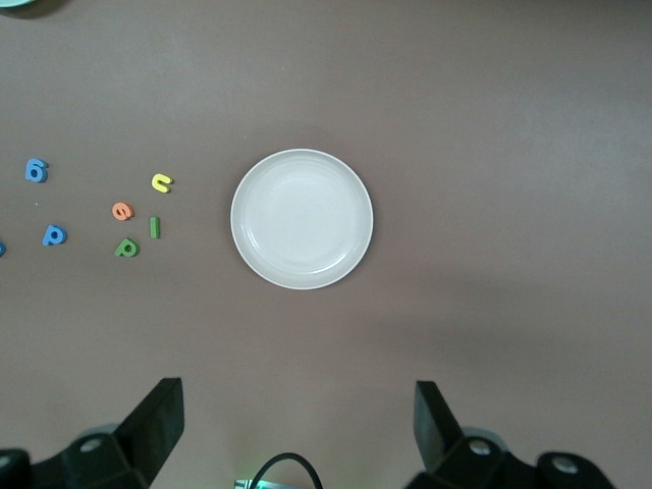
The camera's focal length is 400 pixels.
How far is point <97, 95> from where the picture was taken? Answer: 544 millimetres
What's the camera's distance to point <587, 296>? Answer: 588 millimetres
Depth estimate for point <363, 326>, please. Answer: 607 millimetres
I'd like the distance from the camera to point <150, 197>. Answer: 573 millimetres
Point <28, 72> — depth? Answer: 540 millimetres
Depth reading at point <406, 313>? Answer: 600 millimetres
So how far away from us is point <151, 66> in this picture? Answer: 534 millimetres
